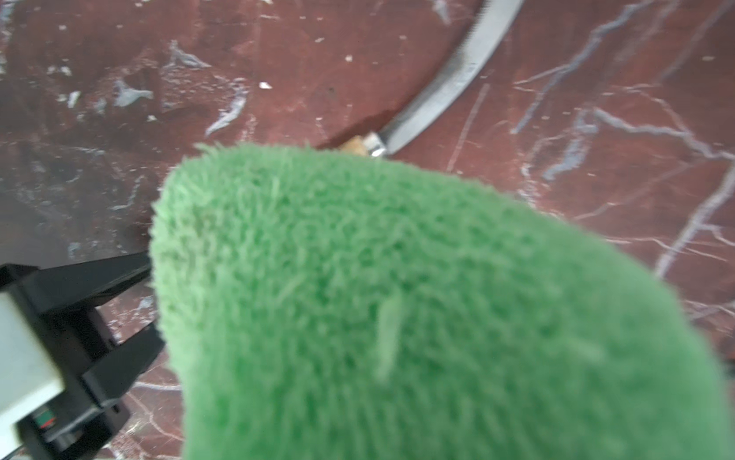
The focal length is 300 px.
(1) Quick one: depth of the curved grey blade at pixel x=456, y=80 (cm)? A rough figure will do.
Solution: 16 cm.
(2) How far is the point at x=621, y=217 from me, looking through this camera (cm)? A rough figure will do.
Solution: 18 cm.
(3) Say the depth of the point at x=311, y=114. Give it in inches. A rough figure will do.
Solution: 7 in.
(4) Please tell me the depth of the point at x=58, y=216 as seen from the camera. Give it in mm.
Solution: 198 mm.
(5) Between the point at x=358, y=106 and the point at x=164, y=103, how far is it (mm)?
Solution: 117 mm.
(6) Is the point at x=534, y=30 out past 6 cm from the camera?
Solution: Yep.
